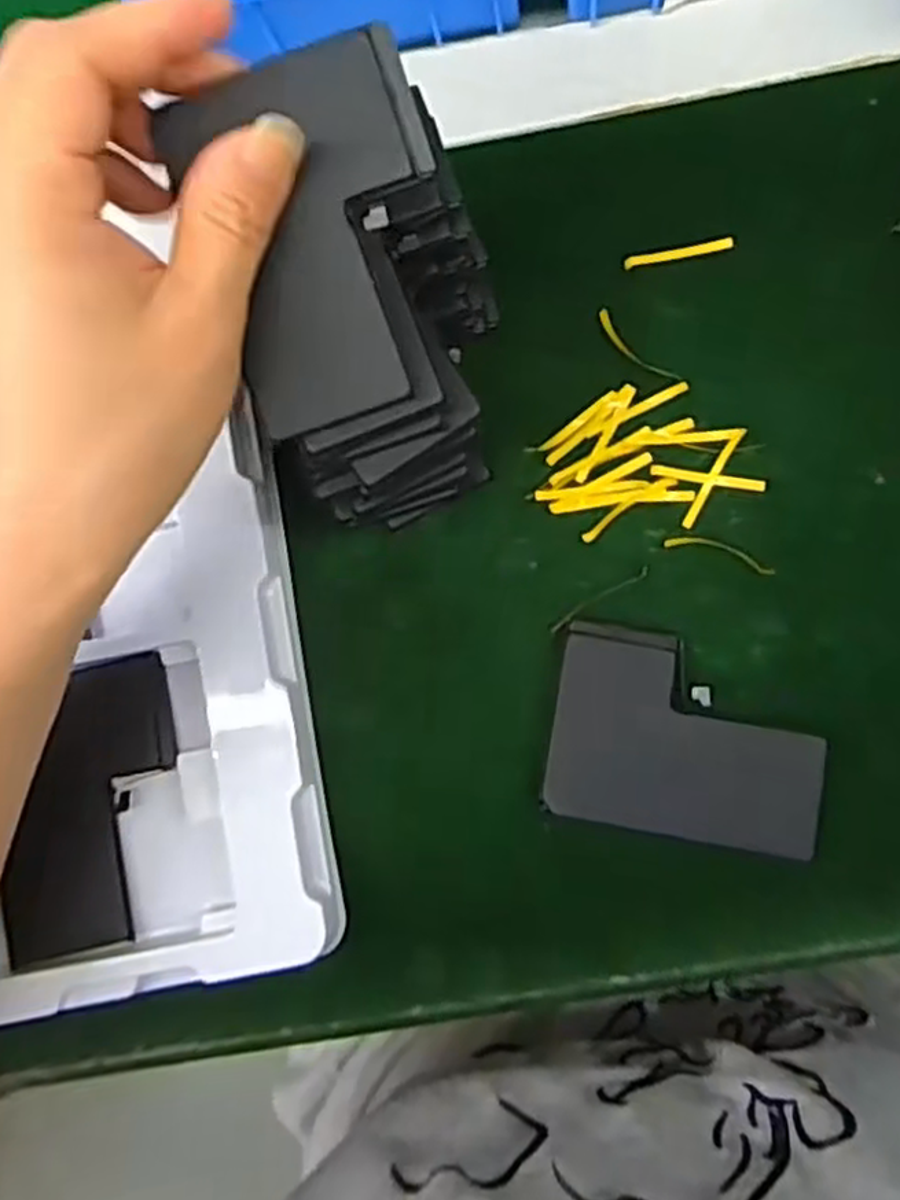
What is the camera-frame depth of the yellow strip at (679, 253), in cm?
33.0
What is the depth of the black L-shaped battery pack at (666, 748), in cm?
30.4
